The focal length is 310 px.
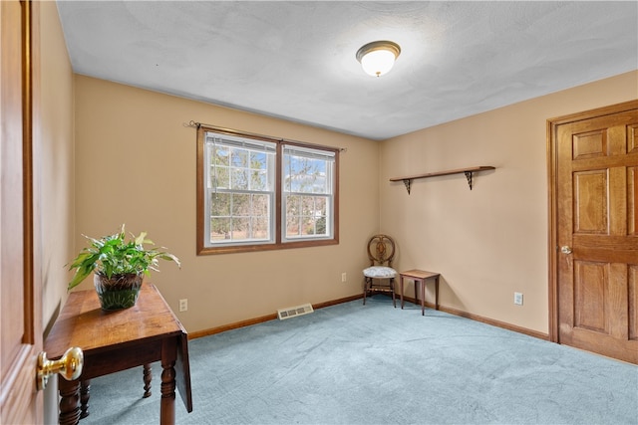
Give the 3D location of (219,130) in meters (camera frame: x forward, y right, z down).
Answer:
(3.26, -1.05, -0.87)

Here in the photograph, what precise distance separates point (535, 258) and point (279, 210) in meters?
2.79

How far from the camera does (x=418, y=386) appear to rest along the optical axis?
2201mm

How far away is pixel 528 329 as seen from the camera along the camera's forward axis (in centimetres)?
313

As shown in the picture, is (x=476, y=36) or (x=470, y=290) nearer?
(x=476, y=36)

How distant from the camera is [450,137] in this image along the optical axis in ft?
12.7

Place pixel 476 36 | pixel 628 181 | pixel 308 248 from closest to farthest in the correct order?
1. pixel 476 36
2. pixel 628 181
3. pixel 308 248

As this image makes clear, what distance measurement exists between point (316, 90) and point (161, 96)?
148 cm

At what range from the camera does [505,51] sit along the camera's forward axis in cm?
222

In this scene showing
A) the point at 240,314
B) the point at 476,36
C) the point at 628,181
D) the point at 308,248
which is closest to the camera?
the point at 476,36

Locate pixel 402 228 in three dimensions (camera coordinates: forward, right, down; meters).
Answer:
(4.45, 1.21, 0.23)

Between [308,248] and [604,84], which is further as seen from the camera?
[308,248]

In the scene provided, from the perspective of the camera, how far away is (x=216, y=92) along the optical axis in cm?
292

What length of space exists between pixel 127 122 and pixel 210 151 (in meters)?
0.78

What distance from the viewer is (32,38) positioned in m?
0.71

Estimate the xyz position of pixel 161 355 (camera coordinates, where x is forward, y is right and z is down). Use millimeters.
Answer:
(1407, -720, 659)

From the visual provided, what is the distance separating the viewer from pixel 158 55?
89.1 inches

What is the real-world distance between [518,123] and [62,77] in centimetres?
398

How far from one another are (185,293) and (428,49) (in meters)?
2.98

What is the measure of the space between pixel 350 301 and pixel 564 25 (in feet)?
11.8

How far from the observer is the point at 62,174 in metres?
2.04

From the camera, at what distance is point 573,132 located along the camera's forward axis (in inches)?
113
